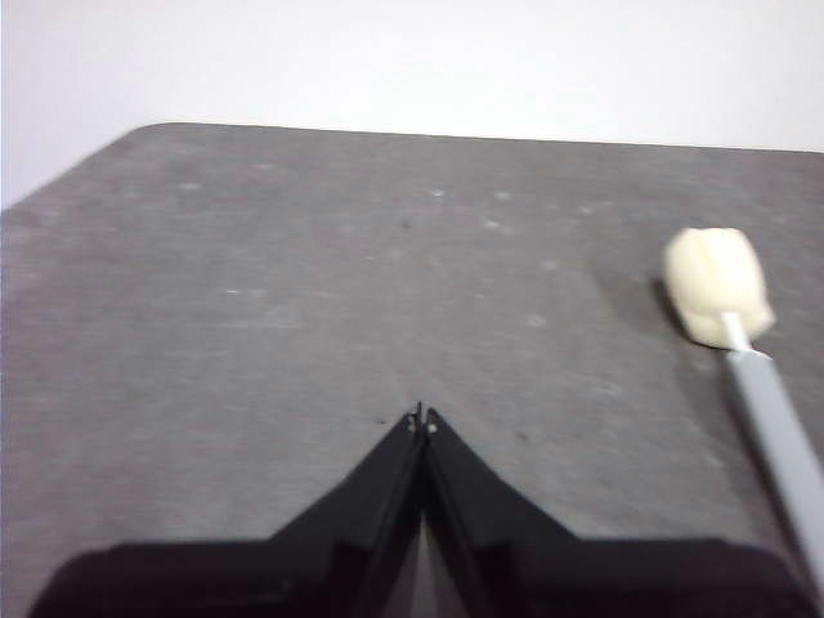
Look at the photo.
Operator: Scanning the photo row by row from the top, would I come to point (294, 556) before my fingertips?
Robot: No.
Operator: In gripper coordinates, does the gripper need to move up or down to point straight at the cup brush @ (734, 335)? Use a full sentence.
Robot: To aim directly at the cup brush @ (734, 335), the end effector must shift, in its own frame, down.
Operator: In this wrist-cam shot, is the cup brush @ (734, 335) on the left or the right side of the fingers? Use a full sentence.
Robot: Relative to the end effector, the cup brush @ (734, 335) falls on the right.
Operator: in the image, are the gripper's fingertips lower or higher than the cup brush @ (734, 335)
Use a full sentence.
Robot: The gripper's fingertips are lower in the image.
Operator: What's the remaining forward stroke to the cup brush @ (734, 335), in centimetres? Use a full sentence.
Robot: Depth-wise, along the approach, the cup brush @ (734, 335) lies in front of the fingers by 20.5 cm.
